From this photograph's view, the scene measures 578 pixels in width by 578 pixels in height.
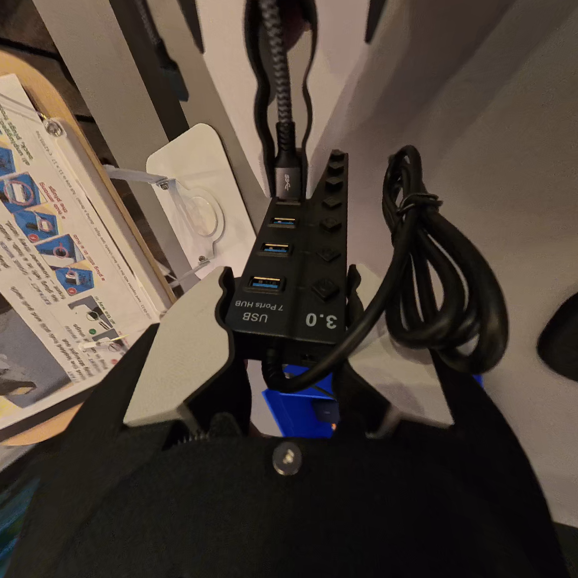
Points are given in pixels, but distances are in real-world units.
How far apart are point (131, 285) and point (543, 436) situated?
22.34 inches

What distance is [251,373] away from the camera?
0.556 m

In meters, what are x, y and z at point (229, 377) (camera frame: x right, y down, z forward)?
(-0.017, 0.026, 0.070)

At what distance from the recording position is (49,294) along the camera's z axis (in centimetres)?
24.4

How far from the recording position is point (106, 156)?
1.511 metres

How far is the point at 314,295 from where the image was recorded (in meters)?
0.095

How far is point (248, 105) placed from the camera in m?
0.110

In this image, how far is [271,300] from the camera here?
9.4cm

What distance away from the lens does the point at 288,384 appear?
7.7 centimetres

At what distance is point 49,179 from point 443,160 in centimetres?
38.0

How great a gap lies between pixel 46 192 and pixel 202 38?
0.226m

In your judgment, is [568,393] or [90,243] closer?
[90,243]

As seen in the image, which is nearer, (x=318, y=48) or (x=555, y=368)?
(x=318, y=48)

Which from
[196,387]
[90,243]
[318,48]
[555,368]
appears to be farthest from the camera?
[555,368]

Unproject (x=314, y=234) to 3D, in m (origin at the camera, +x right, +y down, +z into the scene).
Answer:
(0.012, -0.026, 0.117)

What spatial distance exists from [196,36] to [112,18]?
0.391 m

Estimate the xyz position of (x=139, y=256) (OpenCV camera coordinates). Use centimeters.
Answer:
(-15.5, -3.3, 25.2)

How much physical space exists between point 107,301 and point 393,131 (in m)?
0.353

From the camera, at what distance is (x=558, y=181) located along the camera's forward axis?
22.3 centimetres

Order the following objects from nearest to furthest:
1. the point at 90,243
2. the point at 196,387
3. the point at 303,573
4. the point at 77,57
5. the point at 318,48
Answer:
the point at 303,573 → the point at 196,387 → the point at 318,48 → the point at 90,243 → the point at 77,57

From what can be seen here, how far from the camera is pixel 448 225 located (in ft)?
0.236

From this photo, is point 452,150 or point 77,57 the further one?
point 77,57

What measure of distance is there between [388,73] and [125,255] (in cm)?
31.5
